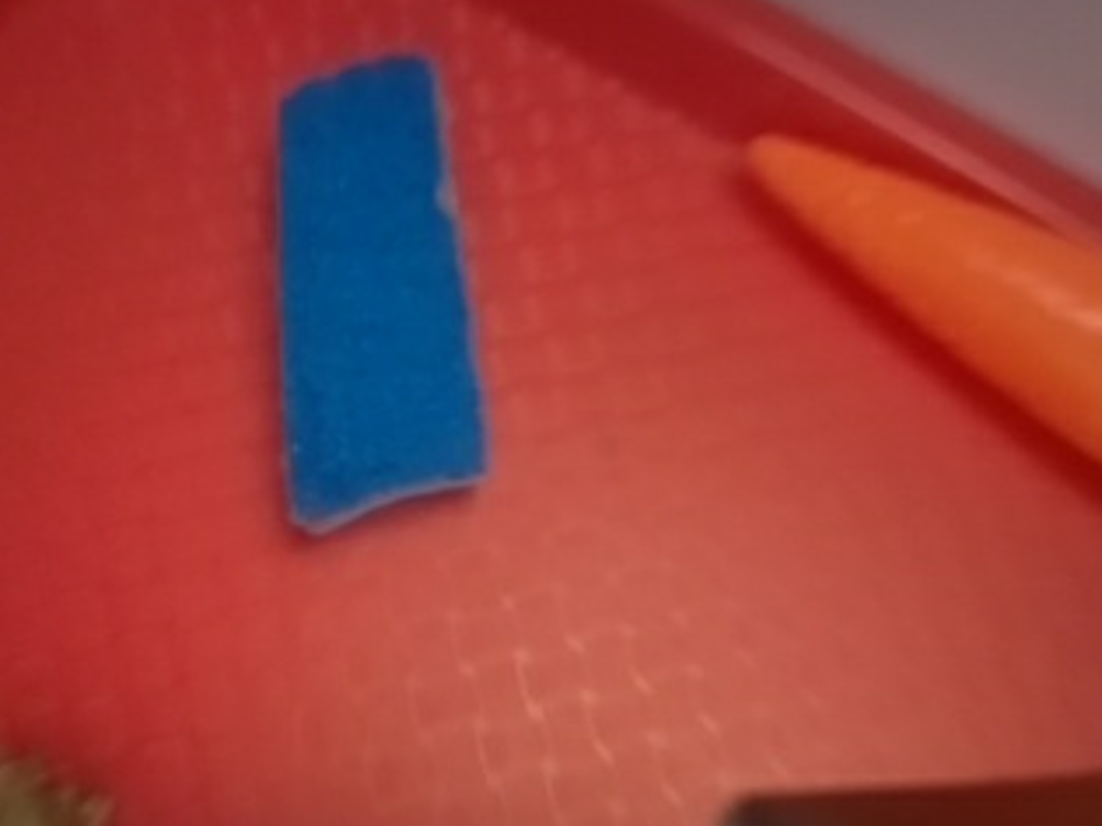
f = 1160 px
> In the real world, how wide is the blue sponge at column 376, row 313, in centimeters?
about 2.8 centimeters
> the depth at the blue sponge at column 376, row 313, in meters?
about 0.177 meters
